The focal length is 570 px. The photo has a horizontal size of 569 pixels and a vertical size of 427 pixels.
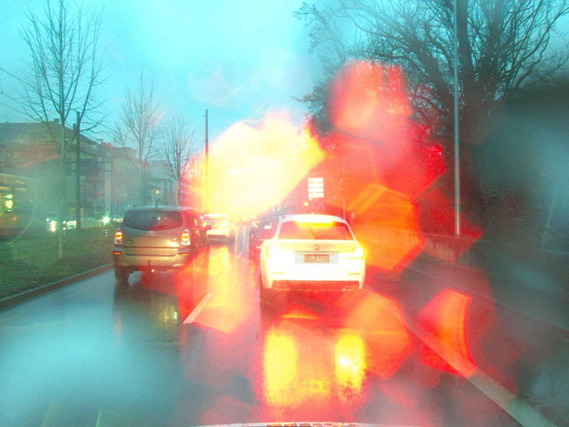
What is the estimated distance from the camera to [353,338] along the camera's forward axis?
9.09 meters

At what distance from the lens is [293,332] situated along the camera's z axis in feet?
29.5

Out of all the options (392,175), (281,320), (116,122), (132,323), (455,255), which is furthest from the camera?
(392,175)

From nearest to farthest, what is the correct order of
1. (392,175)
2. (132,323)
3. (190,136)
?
1. (132,323)
2. (392,175)
3. (190,136)

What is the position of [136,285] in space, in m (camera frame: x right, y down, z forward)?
(-2.95, 1.37, 11.47)

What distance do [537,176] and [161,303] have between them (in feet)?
26.0

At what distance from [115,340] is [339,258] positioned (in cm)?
499

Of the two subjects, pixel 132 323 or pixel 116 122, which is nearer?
pixel 132 323

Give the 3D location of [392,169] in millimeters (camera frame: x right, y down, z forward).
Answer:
(5485, -2109, 29098)

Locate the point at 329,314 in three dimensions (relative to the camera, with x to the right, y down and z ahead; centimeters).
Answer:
(72, 154, 920)

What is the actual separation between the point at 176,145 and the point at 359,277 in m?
28.1

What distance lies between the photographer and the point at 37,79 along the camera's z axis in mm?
15493

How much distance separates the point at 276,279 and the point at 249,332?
0.89 metres

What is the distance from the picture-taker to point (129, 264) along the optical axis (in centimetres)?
1145

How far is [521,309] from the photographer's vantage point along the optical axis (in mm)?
9042

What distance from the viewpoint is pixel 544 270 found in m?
10.3

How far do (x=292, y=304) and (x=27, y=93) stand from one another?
1026 centimetres

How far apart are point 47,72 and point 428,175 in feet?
45.5

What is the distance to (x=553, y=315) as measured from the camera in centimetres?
838

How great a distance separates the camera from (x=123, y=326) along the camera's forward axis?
11403 mm

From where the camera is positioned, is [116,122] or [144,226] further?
[116,122]

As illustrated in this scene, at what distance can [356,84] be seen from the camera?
27.1 meters

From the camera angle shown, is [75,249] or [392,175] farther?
[392,175]
